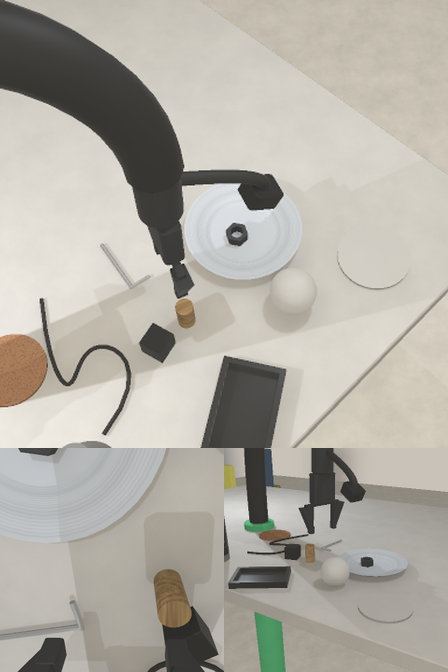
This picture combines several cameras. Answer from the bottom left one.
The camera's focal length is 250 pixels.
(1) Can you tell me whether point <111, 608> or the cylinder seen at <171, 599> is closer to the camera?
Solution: The cylinder seen at <171, 599> is the nearer one.
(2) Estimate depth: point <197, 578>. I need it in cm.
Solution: Roughly 18.5cm from the viewpoint.
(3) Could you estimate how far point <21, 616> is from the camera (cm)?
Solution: The depth is 21.7cm.
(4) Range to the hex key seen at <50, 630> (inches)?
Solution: Somewhere near 8.6in.
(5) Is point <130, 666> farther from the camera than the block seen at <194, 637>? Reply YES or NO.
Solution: YES
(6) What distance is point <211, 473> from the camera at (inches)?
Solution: Maybe 5.9in.
